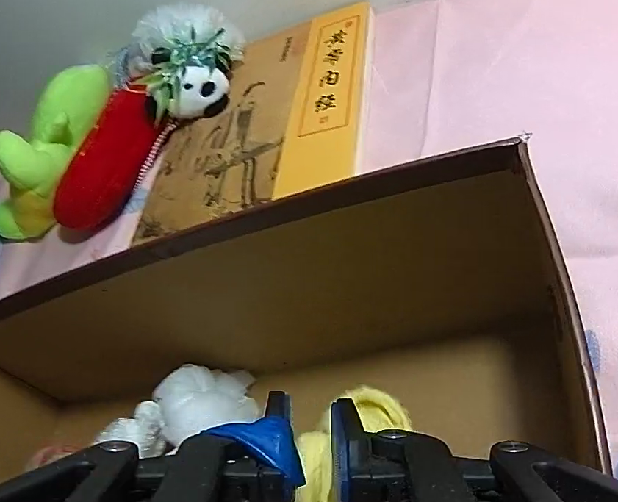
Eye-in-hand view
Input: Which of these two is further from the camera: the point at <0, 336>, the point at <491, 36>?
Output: the point at <491, 36>
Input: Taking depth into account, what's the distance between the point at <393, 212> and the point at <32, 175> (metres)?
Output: 0.385 m
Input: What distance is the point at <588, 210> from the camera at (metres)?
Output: 0.254 m
